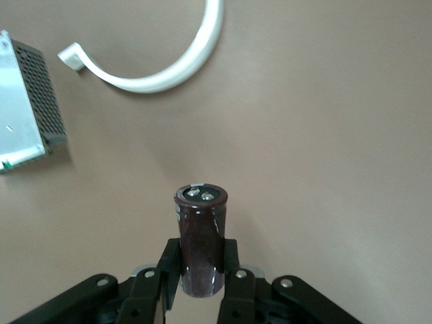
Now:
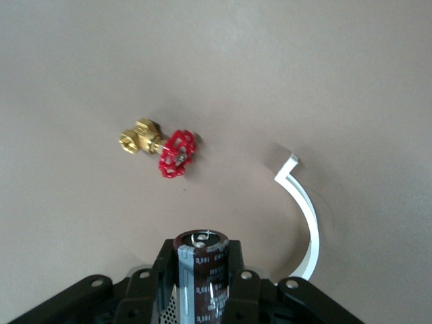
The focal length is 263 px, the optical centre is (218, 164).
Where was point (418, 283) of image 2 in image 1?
[293, 96]
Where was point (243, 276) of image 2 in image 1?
on the gripper
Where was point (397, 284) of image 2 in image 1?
[275, 96]
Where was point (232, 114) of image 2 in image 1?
out of view
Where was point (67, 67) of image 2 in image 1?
out of view
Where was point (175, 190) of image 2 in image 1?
out of view
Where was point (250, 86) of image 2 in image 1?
out of view
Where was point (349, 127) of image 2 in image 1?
out of view
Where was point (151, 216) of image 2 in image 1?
out of view
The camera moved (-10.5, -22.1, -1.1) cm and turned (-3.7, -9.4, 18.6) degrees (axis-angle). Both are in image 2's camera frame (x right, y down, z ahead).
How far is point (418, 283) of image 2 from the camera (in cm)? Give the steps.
Match in image 1: (293, 96)
Lens distortion: small
With the camera's turn undone = (293, 96) rotated by (3.7, 9.4, -18.6) degrees = (313, 44)
Disparity in y = 44 - 283 = -239 px
Pixels from centre = 44 - 164 = -120 px
Depth = (focal length * move down - pixels from centre * move ahead) / disparity = (263 * (-22.1) - (-120) * (-1.1)) / (-239) = (-5812.3 - 132) / (-239) = -5944.3 / (-239) = 24.9 cm
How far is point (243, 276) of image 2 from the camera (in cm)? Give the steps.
Match in image 1: it moves with the camera, so can't triangulate
Depth ≈ 11.6 cm
